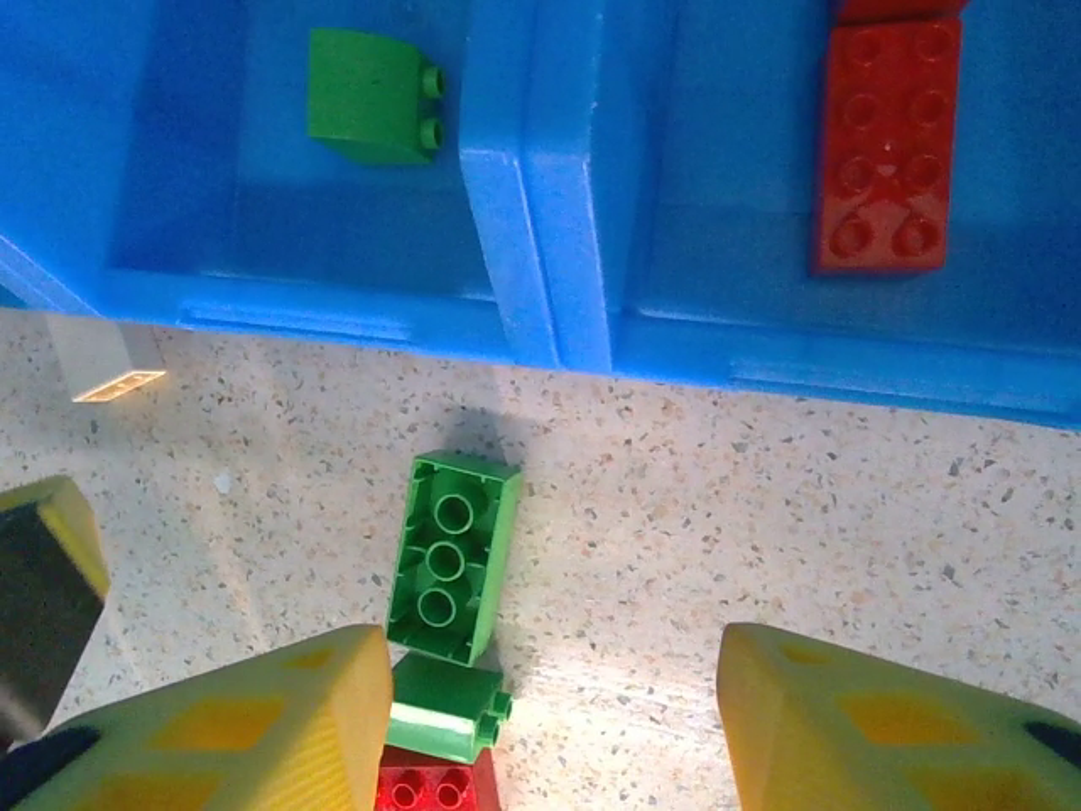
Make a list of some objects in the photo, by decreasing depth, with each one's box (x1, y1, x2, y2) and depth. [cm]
- green toy brick: [387, 453, 522, 666], 21.7 cm
- green toy brick: [387, 652, 512, 764], 20.8 cm
- green toy brick: [307, 29, 444, 164], 19.8 cm
- red toy brick: [816, 19, 961, 275], 17.3 cm
- blue plastic bin: [0, 0, 1081, 427], 13.4 cm

